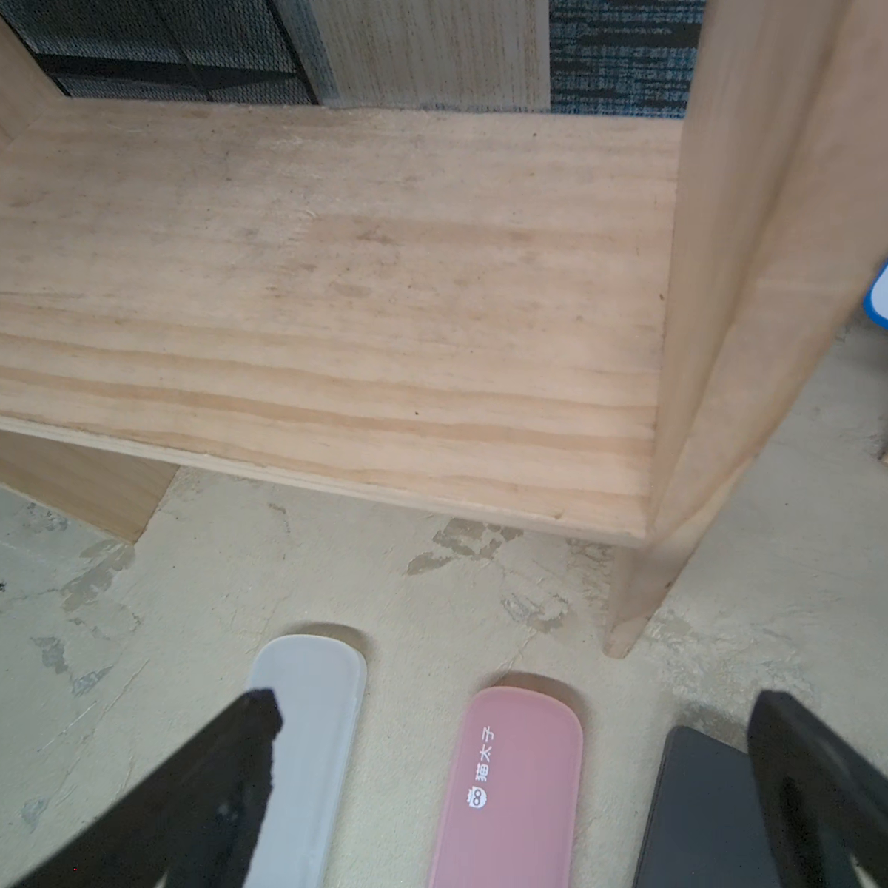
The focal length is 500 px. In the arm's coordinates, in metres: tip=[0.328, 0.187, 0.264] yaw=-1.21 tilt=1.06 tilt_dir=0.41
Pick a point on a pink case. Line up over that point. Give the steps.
Pink case: at (515, 772)
Where the gripper would land: (547, 776)
Gap right in the image ≈ -0.020 m
Gap up in the image ≈ 0.001 m
Image right, in the arm's axes = (cos(yaw), sin(yaw)) = (cos(-1.21), sin(-1.21)) = (0.353, -0.936)
Image up, in the arm's axes = (-sin(yaw), cos(yaw)) = (0.936, 0.353)
Move = gap right · image right + gap up · image up = -0.020 · (0.353, -0.936) + 0.001 · (0.936, 0.353) = (-0.006, 0.019) m
Goal = tip + move = (0.328, 0.187) + (-0.006, 0.019) = (0.322, 0.206) m
Length of the move = √((-0.006)² + 0.019²) = 0.01992 m
Lined up already (within 0.02 m)? 0.01992 < 0.02, so yes
